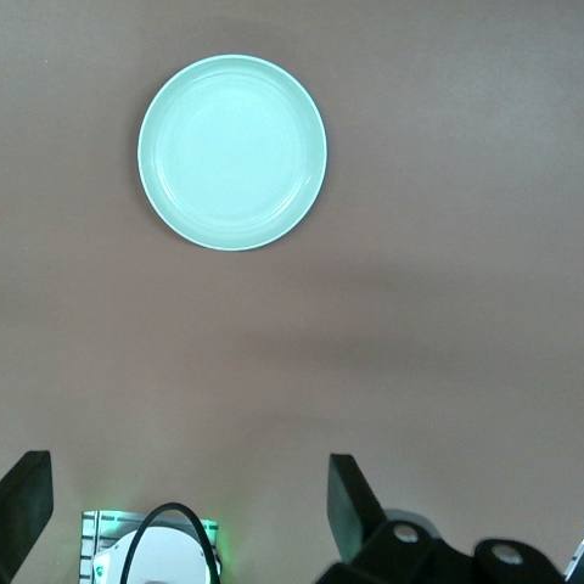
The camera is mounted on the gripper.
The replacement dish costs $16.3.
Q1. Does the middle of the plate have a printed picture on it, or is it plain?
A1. The middle of the plate is plain, with no printed picture.

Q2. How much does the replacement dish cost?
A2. The replacement dish costs $16.3.

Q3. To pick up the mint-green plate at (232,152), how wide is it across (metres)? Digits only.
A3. 0.198

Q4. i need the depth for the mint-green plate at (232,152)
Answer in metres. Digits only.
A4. 0.511

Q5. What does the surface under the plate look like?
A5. It is a plain, smooth, greyish-brown surface.

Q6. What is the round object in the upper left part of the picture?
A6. It is a plate.

